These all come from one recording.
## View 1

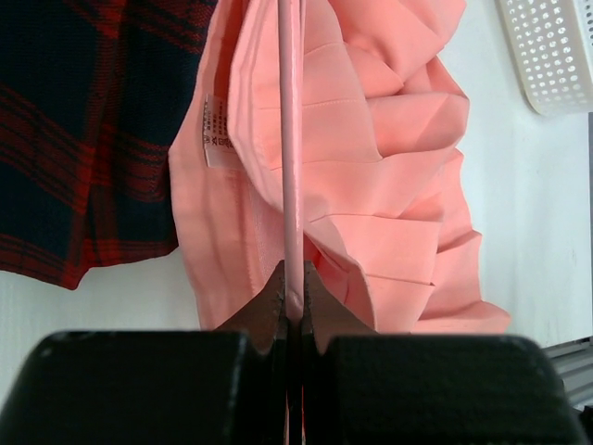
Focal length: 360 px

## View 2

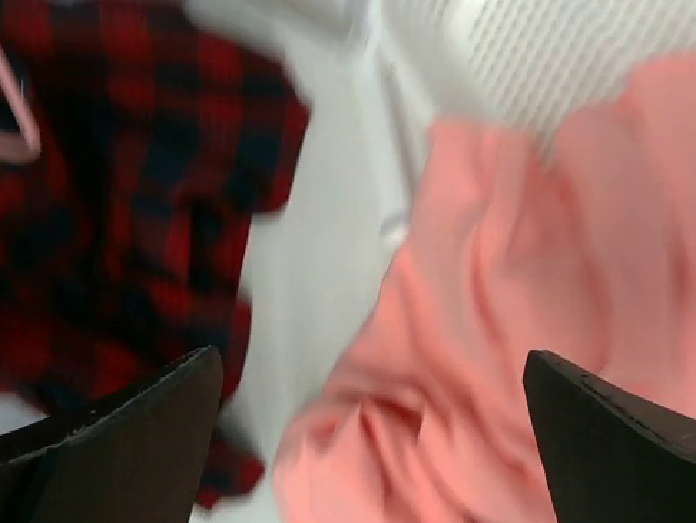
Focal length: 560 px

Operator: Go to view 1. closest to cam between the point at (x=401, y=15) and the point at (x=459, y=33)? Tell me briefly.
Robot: The point at (x=401, y=15), it seems.
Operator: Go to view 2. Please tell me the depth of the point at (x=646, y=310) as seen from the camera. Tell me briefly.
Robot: Depth: 28.7 cm.
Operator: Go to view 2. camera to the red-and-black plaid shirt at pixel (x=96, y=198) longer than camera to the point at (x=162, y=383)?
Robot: Yes.
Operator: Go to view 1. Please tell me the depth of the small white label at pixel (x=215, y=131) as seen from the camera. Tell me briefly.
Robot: Looks like 19.3 cm.
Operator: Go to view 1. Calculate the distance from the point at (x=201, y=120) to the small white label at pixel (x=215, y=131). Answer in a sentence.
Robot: They're about 0.9 cm apart.
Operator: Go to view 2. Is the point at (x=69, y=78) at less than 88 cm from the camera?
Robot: Yes.
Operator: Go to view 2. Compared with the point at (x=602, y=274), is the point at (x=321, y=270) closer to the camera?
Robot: No.
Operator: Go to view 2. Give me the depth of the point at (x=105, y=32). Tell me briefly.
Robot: About 46.5 cm from the camera.
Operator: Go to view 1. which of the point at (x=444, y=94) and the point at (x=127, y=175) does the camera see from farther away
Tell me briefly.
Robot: The point at (x=444, y=94), I'd say.
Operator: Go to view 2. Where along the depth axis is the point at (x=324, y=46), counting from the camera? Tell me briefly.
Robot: 50.3 cm.
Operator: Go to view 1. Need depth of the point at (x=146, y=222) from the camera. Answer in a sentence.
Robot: Its depth is about 19.4 cm.
